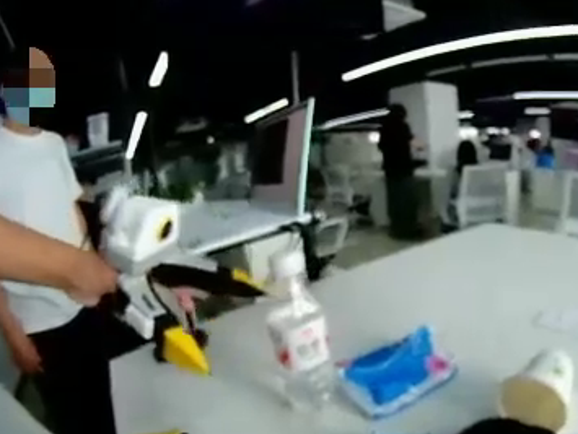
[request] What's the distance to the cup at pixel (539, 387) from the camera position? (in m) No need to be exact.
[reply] It's about 0.21 metres away.
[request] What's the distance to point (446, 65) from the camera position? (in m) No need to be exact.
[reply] It's about 4.79 metres away.
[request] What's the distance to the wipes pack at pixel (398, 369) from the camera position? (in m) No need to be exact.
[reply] It's about 0.34 metres away.
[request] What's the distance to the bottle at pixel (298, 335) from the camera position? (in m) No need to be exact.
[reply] It's about 0.31 metres away.
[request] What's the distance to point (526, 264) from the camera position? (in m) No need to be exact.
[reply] It's about 0.63 metres away.
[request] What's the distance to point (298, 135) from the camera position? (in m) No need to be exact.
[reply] It's about 0.71 metres away.
